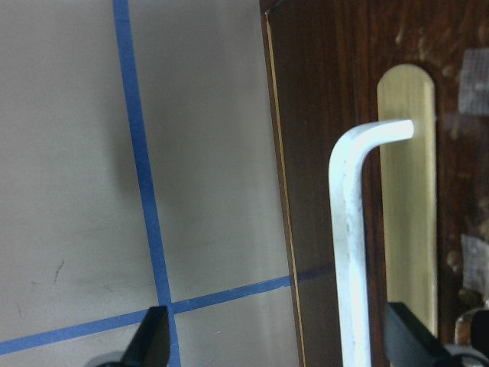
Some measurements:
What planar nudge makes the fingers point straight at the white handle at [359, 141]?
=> Shift 31 millimetres right and 77 millimetres up.
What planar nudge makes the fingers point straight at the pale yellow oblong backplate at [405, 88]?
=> Shift 52 millimetres right and 98 millimetres up.
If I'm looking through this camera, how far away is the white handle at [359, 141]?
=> Estimated at 136 millimetres.
